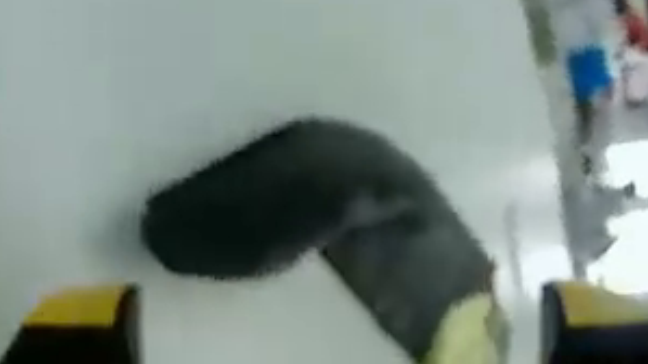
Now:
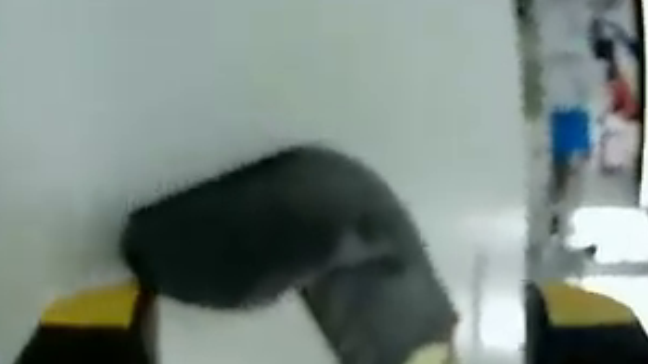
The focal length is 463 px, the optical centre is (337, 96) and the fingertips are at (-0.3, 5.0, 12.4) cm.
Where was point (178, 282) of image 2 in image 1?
[196, 259]
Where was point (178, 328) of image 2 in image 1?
[202, 301]
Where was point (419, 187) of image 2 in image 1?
[435, 146]
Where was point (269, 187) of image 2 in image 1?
[276, 161]
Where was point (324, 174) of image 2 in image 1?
[328, 143]
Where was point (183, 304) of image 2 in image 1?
[202, 278]
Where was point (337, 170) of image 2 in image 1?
[341, 137]
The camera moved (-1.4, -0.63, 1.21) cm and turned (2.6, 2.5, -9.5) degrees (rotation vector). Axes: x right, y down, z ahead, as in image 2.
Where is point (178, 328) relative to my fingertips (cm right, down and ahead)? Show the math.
Same point in image 1: (202, 301)
Lens distortion: too large to triangulate
Estimated depth: about 15.0 cm
Right of the camera: about -5.9 cm
Down from the camera: about 8.7 cm
Offset = (right, down, depth) - fingertips = (-5.9, 8.7, 15.0) - (-0.3, 5.0, 12.4) = (-5.6, 3.7, 2.6) cm
Between the fingers? no
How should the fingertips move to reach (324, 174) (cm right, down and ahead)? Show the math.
Same point in image 1: (328, 143)
Lens distortion: small
Corrected for the turn = (328, 143) rotated by (-2.6, -2.5, 9.5) degrees = (298, 161)
Shift in x = 298 - 324 = -26 px
Pixels from centre = 298 - 337 = -39 px
Depth = (focal length * move right - pixels from centre * move ahead) / shift = (463 * (-1.4) - (-39) * 1.21) / (-26) = (-648.2 - (-47.19)) / (-26) = -601.01 / (-26) = 23.1 cm
Right of the camera = (x - centre x) * depth / focal length = (324 - 337) * 23.1 / 463 = -0.6 cm
Down from the camera = (y - centre y) * depth / focal length = (174 - 96) * 23.1 / 463 = 3.9 cm
Offset = (right, down, depth) - fingertips = (-0.6, 3.9, 23.1) - (-0.3, 5.0, 12.4) = (-0.3, -1.1, 10.7) cm
Between the fingers? no
